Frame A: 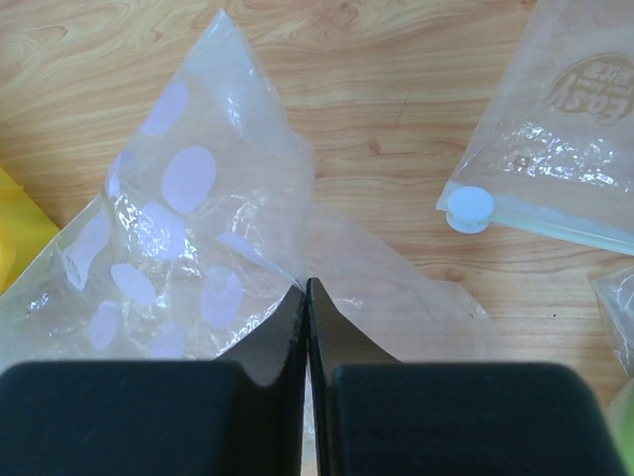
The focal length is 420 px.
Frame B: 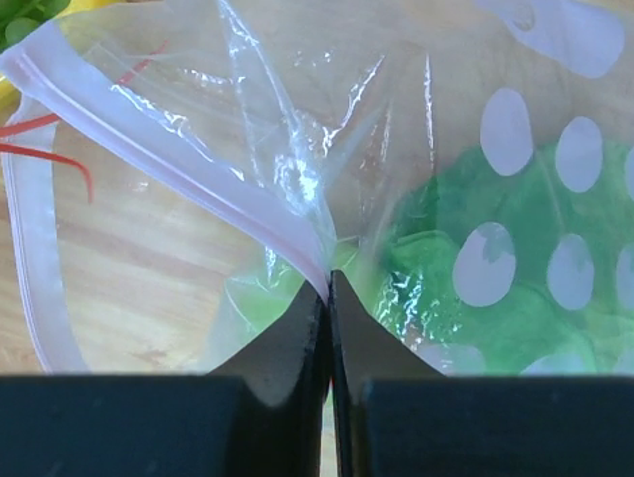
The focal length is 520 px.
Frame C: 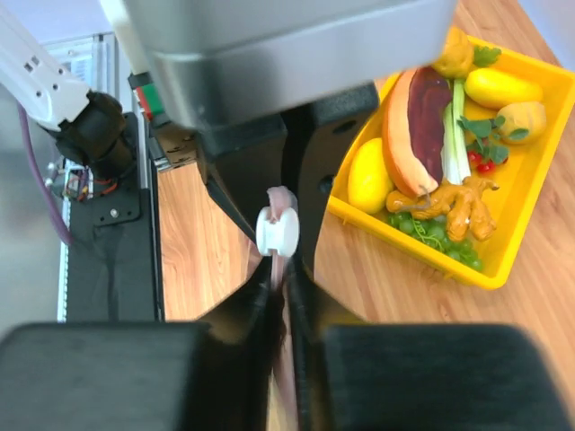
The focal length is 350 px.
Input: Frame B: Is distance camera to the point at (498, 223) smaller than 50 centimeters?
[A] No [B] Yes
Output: B
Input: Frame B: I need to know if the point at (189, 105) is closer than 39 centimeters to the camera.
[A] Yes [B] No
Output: A
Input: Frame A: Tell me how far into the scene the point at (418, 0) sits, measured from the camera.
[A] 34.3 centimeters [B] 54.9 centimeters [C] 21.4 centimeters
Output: C
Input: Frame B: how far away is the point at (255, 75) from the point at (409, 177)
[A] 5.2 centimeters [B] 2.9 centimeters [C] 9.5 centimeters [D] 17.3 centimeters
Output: C
